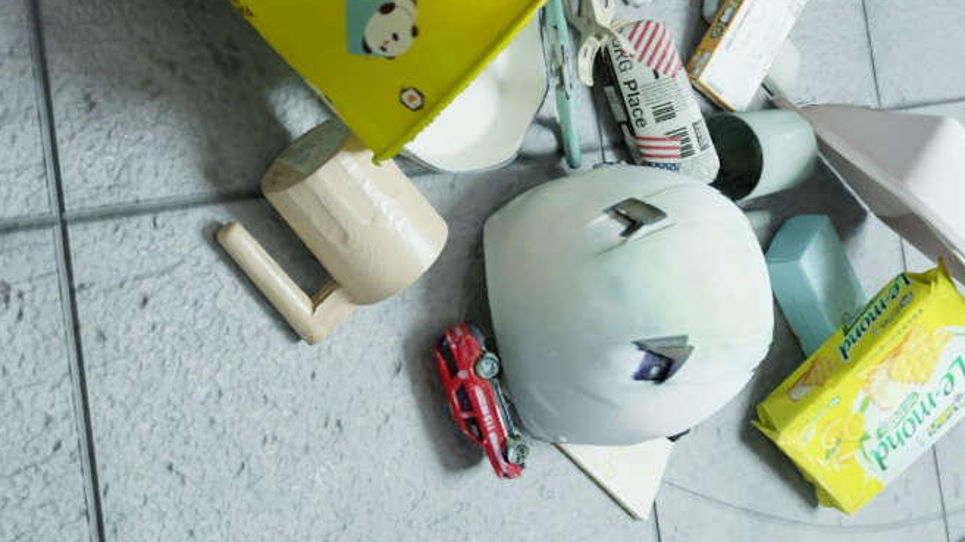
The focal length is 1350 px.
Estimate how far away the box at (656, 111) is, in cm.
117.3
